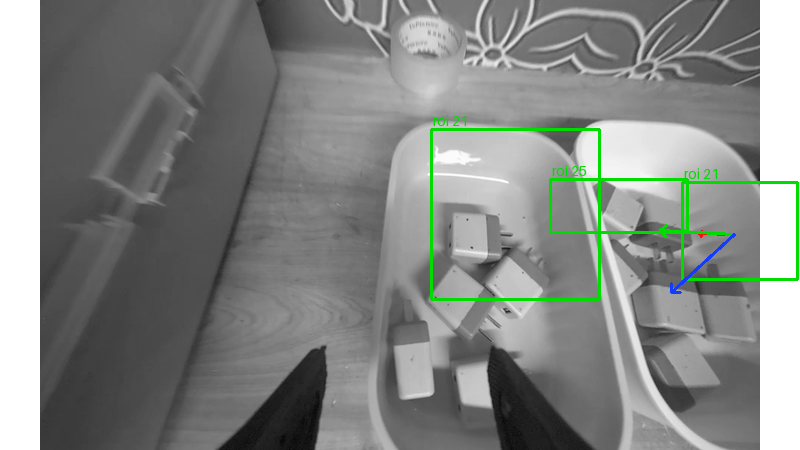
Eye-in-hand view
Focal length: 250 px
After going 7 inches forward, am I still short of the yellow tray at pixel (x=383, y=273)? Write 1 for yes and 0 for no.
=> 0
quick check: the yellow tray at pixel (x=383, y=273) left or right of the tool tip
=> Left
